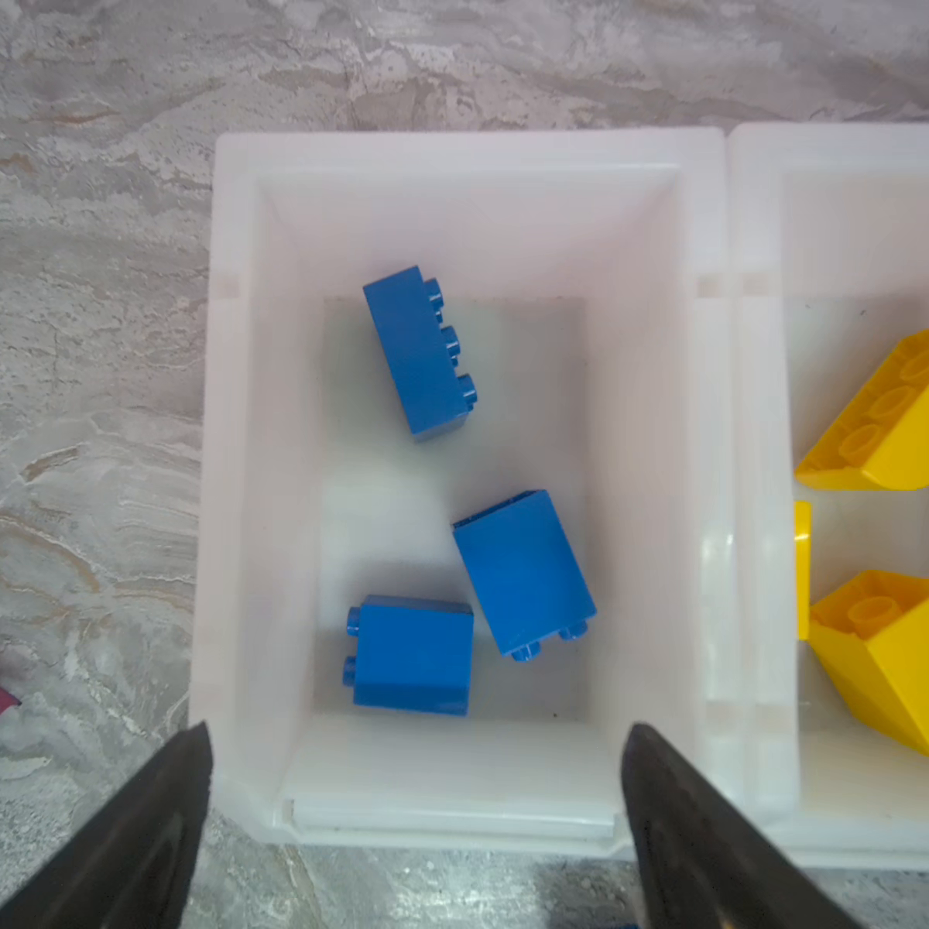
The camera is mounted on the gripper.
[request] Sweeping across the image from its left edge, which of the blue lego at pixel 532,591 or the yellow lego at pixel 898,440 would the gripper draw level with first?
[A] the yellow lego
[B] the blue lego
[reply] [B] the blue lego
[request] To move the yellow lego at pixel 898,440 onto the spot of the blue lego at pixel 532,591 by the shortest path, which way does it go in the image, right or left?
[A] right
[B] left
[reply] [B] left
